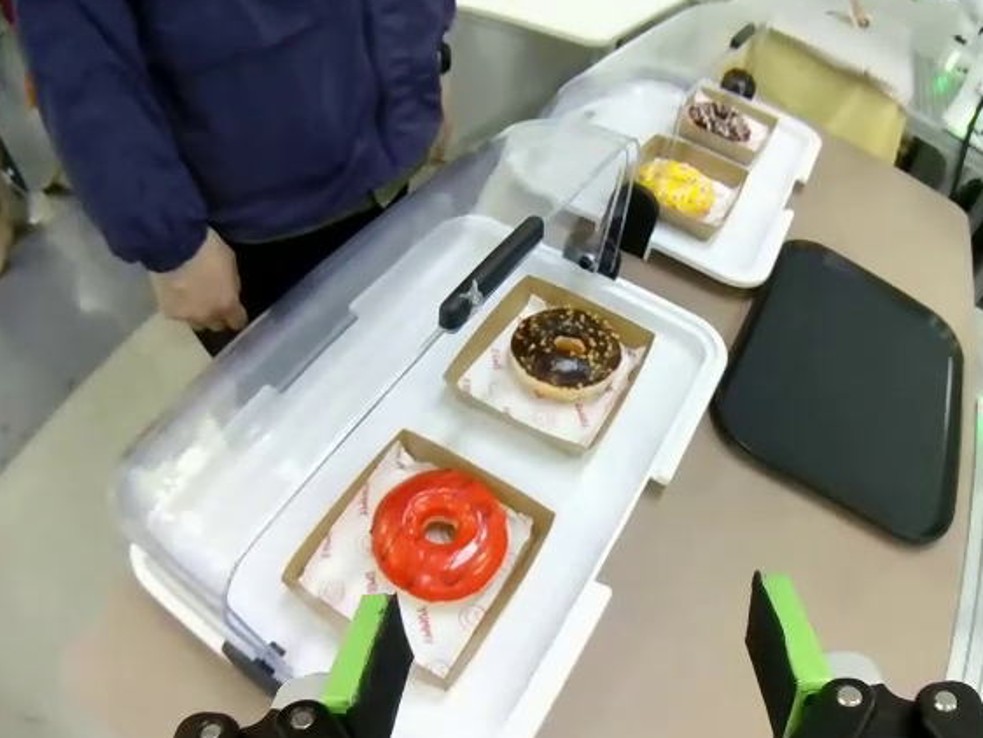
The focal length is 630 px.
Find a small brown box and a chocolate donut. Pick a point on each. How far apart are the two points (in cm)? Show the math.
Small brown box: at (635, 336), depth ~ 55.3 cm
Chocolate donut: at (565, 350), depth ~ 51.7 cm
Offset in the image plane ~ 6.6 cm
Depth offset = 55.3 - 51.7 = 3.6 cm
Straight-line distance = sqrt(offset in the image plane**2 + depth offset**2) = sqrt(6.6**2 + 3.6**2) = 7.5 cm
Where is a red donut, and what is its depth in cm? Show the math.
Position in the image: (436, 572)
Edges: (373, 535), (506, 535)
Size in the image = 506 - 373 = 133 px
Real size ~ 8.7 cm
Depth = focal length * real size / size in the image = 630 * 8.7 / 133 = 41.2 cm
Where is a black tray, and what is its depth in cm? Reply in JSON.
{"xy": [840, 390], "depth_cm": 57.6}
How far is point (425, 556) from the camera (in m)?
0.389
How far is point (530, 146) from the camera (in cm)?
48.1
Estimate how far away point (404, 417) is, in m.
0.501
